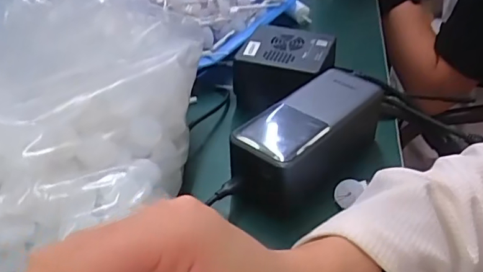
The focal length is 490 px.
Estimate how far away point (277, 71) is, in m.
0.41
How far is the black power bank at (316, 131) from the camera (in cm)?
36.7
